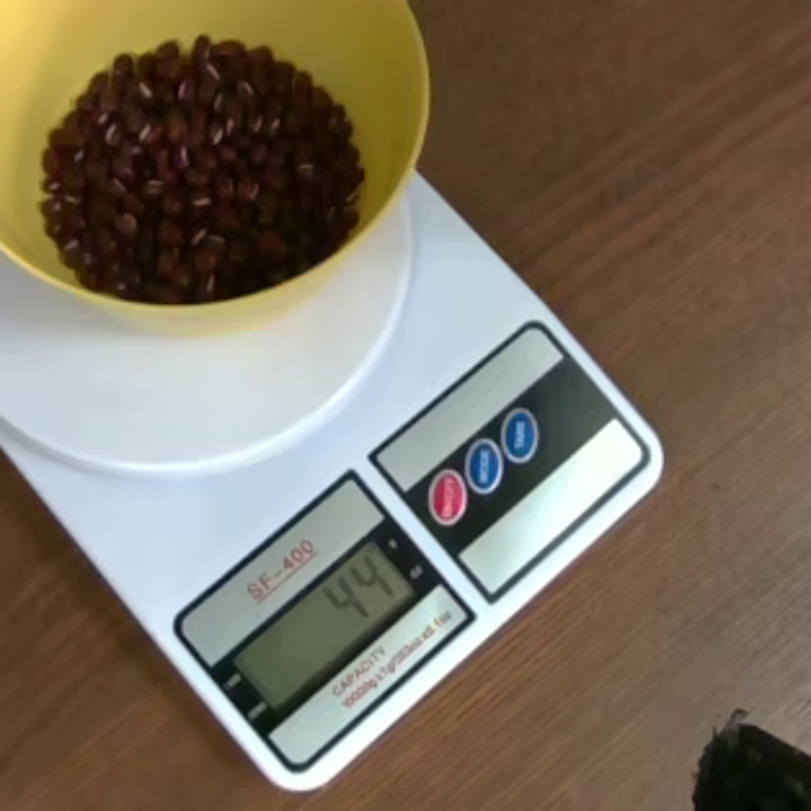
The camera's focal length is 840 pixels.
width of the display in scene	1.9 cm
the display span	5.1 cm
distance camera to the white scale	24.3 cm
